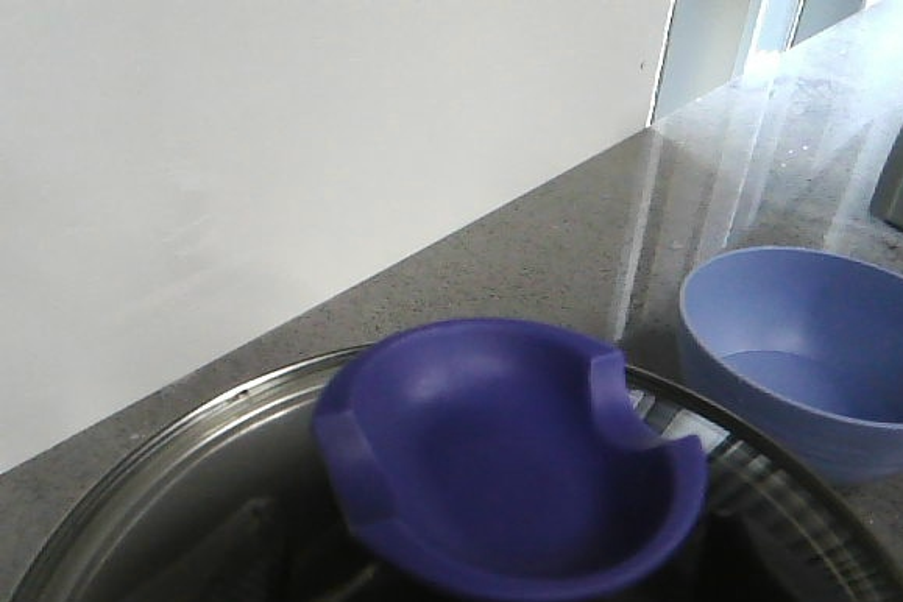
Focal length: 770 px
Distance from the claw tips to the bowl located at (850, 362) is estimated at 37.4 cm.
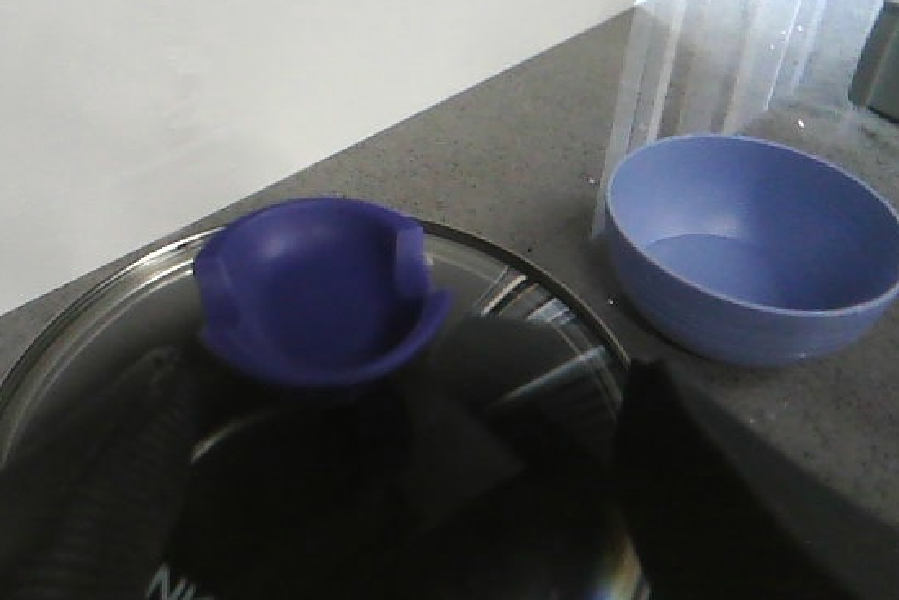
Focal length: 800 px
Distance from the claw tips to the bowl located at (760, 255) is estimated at 40.9 cm.
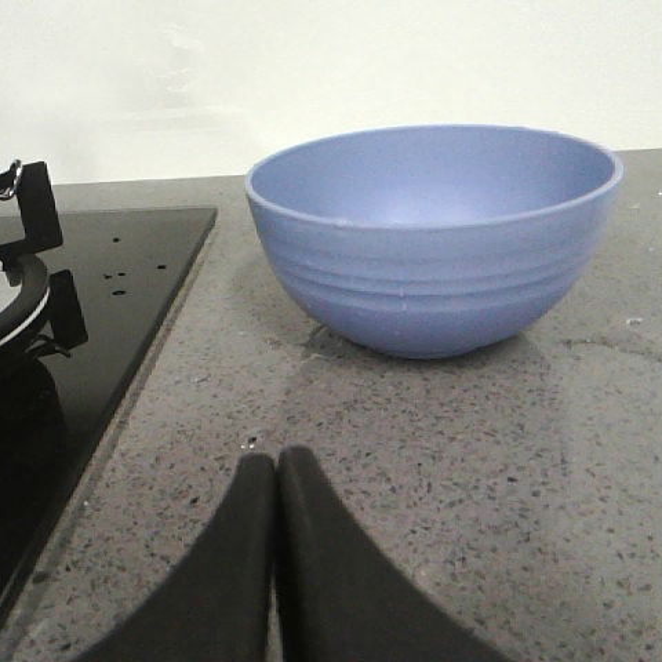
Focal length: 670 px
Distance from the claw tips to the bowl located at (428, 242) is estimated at 12.5 cm.
